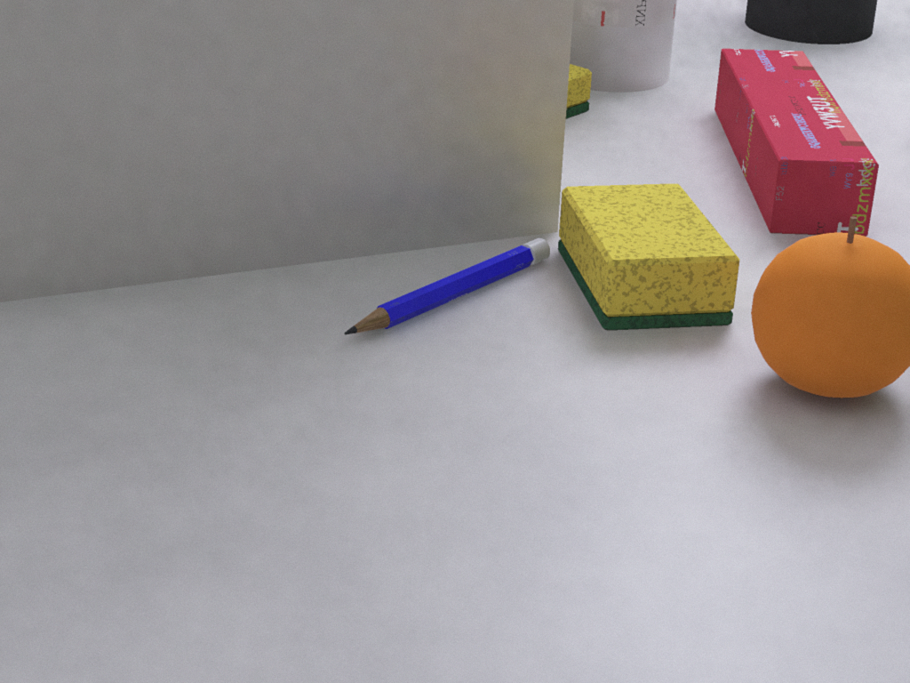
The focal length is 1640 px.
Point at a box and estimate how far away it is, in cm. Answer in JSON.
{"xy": [794, 143], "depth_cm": 80.5}
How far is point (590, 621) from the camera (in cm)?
50.9
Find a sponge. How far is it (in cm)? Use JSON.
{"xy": [647, 257], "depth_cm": 68.6}
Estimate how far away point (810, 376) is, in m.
0.63
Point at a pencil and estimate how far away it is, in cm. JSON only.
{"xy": [453, 286], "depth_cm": 71.1}
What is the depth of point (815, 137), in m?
0.81
